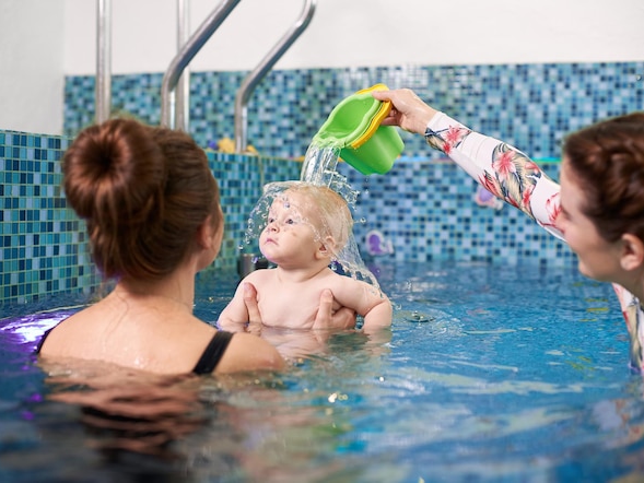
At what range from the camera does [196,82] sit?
7729 mm

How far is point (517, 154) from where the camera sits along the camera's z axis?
2923 mm

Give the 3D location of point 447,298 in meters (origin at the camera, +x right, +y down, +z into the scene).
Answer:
(0.61, 0.28, 4.62)

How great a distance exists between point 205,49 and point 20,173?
372 cm

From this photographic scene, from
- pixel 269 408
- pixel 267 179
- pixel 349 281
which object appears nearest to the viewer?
pixel 269 408

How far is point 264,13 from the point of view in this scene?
24.9 feet

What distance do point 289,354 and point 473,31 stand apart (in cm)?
491

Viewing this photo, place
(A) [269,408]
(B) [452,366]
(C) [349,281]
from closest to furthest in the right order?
(A) [269,408] < (B) [452,366] < (C) [349,281]

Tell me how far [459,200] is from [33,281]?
3809 mm

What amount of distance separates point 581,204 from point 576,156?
112 mm

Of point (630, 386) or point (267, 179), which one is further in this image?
point (267, 179)

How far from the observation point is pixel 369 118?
335cm

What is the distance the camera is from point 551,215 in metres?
2.75

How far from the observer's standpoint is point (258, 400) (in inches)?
82.2

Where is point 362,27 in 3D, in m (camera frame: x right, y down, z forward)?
(0.32, -1.67, 7.38)

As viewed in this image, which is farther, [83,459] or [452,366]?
[452,366]

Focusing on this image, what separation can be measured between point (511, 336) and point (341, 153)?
94 cm

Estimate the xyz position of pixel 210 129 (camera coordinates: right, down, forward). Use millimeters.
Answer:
(-912, -916, 7741)

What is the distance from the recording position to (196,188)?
7.09ft

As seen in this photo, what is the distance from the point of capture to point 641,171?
6.78 feet

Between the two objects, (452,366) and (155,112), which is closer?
(452,366)

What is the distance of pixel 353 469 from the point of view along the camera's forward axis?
5.36 ft

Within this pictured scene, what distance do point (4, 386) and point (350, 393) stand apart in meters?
0.81
